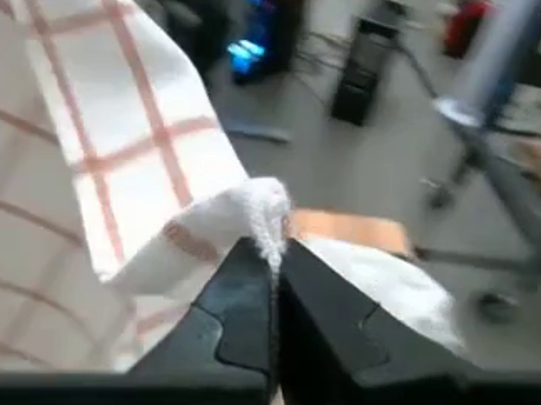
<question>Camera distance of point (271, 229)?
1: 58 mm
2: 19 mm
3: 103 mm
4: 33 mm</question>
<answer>3</answer>
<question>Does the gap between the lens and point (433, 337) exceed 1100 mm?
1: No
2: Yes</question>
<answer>1</answer>
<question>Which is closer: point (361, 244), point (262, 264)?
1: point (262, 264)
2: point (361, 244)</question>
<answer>1</answer>
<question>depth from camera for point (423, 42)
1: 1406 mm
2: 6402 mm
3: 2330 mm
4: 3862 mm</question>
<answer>4</answer>
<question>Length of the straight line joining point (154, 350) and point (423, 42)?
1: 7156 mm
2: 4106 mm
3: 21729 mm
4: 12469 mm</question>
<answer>2</answer>
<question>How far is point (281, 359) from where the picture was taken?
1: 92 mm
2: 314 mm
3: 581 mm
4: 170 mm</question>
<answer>1</answer>
